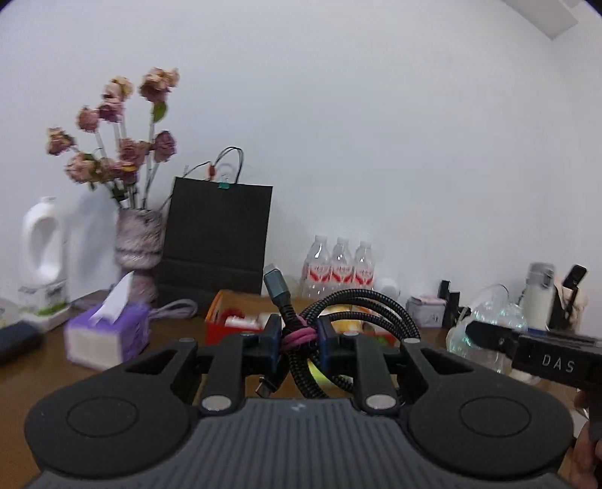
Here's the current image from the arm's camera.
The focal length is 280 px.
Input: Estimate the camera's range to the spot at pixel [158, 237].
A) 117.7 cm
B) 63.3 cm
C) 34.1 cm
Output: B) 63.3 cm
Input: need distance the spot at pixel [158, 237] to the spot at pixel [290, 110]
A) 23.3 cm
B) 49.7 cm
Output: B) 49.7 cm
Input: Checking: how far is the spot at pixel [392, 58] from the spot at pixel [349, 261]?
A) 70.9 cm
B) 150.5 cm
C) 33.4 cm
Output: A) 70.9 cm
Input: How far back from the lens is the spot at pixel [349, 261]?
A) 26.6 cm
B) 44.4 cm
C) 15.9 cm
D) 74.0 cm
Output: D) 74.0 cm
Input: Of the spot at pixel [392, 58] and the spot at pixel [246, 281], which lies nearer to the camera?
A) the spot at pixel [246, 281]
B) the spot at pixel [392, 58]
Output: A) the spot at pixel [246, 281]
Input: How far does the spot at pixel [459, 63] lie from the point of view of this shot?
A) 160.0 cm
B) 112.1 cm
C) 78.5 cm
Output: C) 78.5 cm
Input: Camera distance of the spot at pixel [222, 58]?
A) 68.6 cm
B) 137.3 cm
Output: A) 68.6 cm
